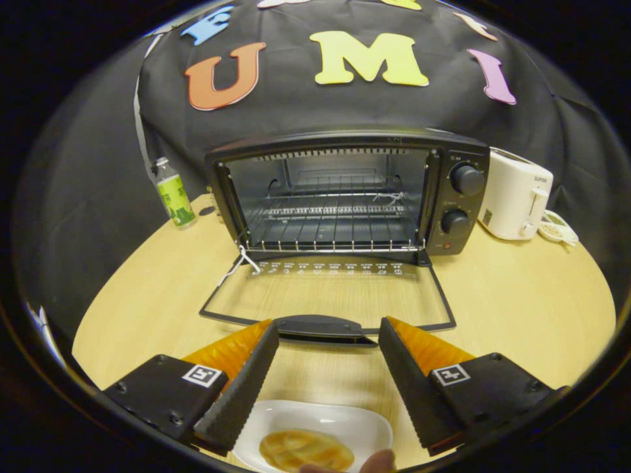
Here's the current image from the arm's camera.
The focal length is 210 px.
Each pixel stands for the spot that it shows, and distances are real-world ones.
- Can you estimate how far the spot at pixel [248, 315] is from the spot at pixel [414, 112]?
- Looks like 69.4 centimeters.
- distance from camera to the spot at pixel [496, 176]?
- It's about 24.1 centimeters away.
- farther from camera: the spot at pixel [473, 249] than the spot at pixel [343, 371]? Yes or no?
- yes
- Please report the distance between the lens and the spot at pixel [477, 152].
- 15.7 centimeters.
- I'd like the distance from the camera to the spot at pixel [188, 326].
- Approximately 22.4 centimeters.
